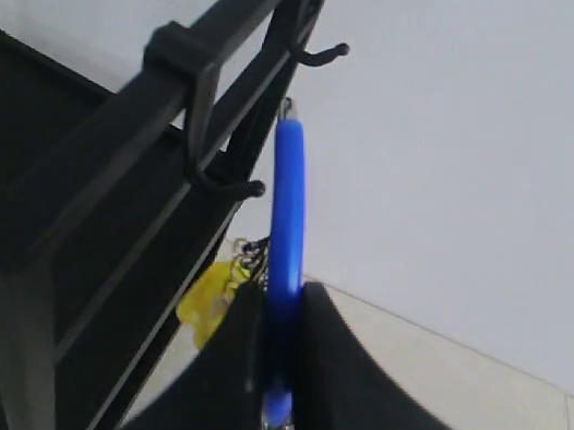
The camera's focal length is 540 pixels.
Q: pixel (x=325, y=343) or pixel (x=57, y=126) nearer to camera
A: Pixel (x=325, y=343)
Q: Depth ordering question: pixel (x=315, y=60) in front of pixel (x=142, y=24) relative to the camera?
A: Yes
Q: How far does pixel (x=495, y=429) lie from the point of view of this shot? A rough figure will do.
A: ~21 inches
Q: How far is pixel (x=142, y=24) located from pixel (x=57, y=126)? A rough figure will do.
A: ~4 inches
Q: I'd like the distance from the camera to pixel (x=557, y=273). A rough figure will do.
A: ~18 inches
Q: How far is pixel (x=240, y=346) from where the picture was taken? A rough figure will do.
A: ~3 inches
